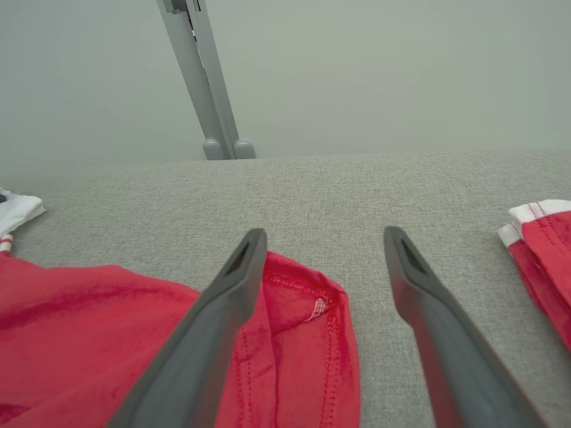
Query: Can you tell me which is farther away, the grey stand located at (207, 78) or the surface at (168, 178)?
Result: The grey stand located at (207, 78).
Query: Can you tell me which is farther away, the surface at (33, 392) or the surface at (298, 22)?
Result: The surface at (298, 22).
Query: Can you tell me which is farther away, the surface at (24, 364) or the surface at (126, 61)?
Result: The surface at (126, 61).
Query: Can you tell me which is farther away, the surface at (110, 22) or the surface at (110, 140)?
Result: The surface at (110, 140).
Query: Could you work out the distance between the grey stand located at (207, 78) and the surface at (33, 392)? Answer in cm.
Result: Approx. 53.5 centimeters.
